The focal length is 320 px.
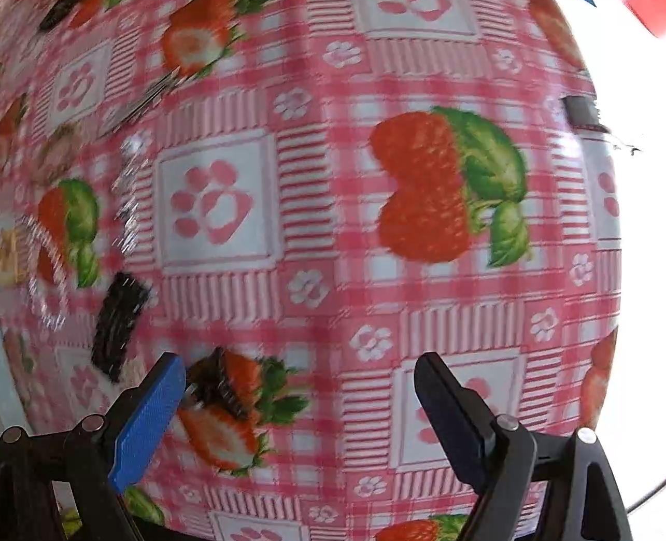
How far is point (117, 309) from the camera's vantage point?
0.16m

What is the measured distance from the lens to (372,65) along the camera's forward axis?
0.14 m

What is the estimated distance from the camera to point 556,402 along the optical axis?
0.490 ft

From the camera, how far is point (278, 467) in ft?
0.54

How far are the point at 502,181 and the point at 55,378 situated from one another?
0.35 metres

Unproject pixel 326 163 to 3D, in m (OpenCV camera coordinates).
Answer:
(-0.003, -0.052, 0.151)

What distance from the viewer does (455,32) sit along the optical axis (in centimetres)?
13.9

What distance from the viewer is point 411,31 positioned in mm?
141

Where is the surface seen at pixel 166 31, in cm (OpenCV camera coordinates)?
(-11.0, -16.9, 15.3)

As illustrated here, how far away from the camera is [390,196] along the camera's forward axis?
15.0cm

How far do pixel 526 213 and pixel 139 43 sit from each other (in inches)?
10.82

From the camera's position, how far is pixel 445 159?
14.6 cm

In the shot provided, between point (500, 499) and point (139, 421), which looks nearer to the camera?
point (500, 499)

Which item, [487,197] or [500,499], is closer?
[500,499]

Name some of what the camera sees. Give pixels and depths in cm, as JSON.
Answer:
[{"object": "dark hair clip", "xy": [224, 384], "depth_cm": 16.2}]

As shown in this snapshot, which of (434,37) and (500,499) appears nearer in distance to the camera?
(500,499)

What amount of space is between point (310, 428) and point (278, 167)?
141 mm
